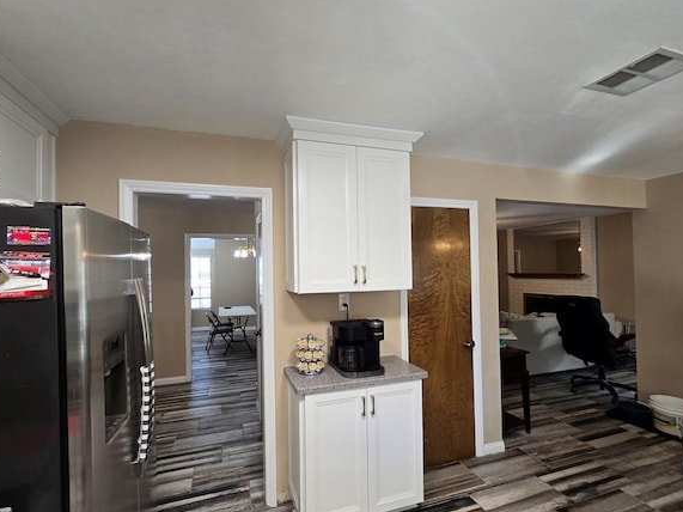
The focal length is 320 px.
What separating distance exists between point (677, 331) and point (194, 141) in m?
4.82

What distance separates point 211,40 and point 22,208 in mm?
932

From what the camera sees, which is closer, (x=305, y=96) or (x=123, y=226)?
(x=123, y=226)

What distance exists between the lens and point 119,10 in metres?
1.11

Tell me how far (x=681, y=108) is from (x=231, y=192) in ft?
9.33

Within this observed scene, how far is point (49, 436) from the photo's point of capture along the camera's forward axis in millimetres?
954

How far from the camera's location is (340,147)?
6.87 feet

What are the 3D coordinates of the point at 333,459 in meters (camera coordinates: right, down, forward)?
(-0.05, 1.24, 1.88)

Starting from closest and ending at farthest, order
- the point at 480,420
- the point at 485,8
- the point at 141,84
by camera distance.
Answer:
the point at 485,8
the point at 141,84
the point at 480,420

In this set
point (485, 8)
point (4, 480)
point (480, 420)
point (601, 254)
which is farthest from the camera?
point (601, 254)

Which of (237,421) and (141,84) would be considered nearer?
(141,84)

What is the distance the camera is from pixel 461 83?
166cm

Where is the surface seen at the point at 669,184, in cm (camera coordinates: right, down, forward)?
(336, -73, 344)

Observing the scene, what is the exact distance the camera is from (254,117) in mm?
1954

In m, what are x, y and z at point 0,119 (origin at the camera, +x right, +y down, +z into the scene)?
(-1.57, -0.63, 1.39)

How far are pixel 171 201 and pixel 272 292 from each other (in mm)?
2958

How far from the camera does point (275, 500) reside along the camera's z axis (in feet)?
6.99

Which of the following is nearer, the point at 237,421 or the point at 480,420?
the point at 480,420

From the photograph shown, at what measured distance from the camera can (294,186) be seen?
1998mm

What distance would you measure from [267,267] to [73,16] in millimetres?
1529

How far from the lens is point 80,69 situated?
4.71 ft

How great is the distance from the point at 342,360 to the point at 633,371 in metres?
5.42

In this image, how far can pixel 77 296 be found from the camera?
1005 millimetres
